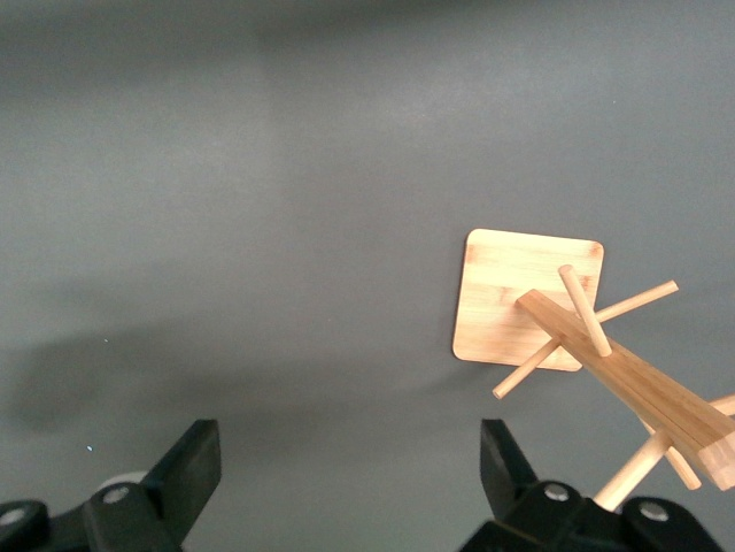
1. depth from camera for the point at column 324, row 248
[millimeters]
Around 540 mm.
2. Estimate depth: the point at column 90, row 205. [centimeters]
About 54.5 cm from the camera.
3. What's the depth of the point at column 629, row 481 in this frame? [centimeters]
Roughly 23.1 cm.
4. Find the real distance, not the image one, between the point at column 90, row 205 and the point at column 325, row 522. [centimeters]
The distance is about 51.2 cm.
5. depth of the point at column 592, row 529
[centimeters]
I'd say 9.8 cm.
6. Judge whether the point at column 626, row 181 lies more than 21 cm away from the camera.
yes
